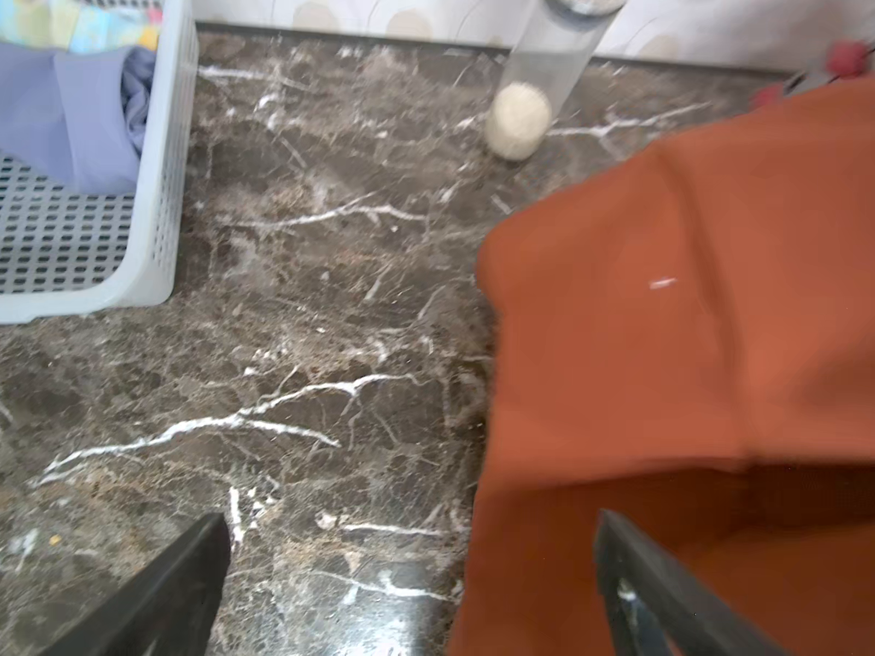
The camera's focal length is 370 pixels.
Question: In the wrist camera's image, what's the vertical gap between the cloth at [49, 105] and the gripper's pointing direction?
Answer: up 4.0 in

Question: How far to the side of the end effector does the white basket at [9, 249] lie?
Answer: left 14.2 in

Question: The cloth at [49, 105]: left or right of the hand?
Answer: left

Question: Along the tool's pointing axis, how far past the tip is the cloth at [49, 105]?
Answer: about 9.9 in

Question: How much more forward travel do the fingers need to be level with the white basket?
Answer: about 10.3 in

